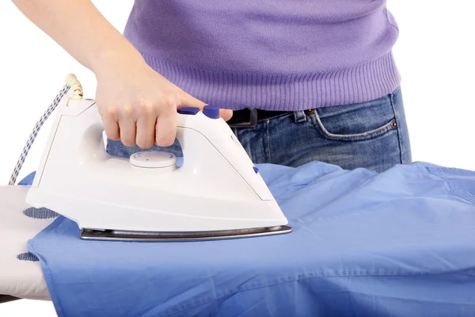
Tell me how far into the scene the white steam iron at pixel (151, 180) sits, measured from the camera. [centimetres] Around 112.0 cm
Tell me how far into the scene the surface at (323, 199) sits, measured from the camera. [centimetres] Around 117.7 cm
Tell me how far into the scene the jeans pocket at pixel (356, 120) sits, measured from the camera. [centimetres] Around 131.7 cm
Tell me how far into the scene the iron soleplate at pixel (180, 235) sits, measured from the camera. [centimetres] Around 109.4 cm
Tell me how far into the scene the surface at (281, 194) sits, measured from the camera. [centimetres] Around 121.1 cm
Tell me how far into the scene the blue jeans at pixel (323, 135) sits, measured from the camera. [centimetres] Around 130.5 cm
